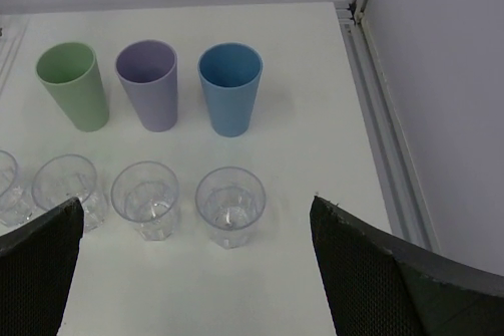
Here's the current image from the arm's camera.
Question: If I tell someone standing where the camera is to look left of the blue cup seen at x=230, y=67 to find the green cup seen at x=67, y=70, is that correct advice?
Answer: yes

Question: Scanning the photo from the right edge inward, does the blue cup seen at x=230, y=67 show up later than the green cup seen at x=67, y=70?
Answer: no

